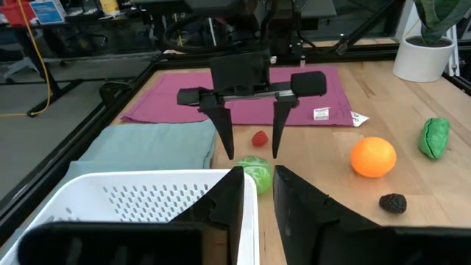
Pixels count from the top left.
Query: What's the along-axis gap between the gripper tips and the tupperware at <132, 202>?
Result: 12.5 cm
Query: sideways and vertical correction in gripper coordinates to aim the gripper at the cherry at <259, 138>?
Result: 2.4 cm right and 8.2 cm down
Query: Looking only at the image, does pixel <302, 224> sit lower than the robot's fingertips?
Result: yes
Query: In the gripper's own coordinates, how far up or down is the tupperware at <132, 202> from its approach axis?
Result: 10.5 cm down
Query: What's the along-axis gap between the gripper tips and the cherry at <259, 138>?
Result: 26.4 cm
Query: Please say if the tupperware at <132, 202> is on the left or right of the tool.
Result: left
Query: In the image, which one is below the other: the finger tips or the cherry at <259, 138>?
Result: the finger tips
